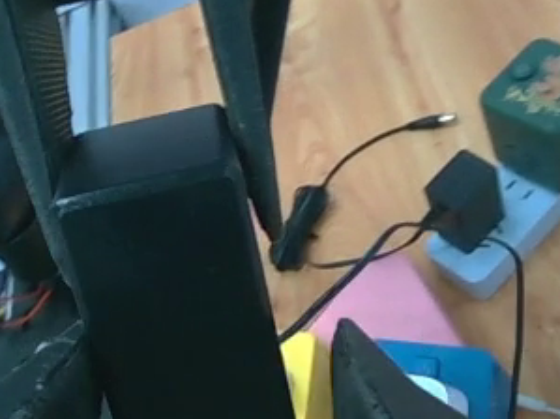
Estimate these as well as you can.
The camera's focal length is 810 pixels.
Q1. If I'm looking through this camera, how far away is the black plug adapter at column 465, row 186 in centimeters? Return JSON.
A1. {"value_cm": 43.1}

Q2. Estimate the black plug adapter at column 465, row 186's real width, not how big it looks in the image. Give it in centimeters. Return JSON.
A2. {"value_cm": 4.8}

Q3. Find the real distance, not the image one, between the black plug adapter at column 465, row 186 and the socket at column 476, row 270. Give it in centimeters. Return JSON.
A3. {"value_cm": 5.5}

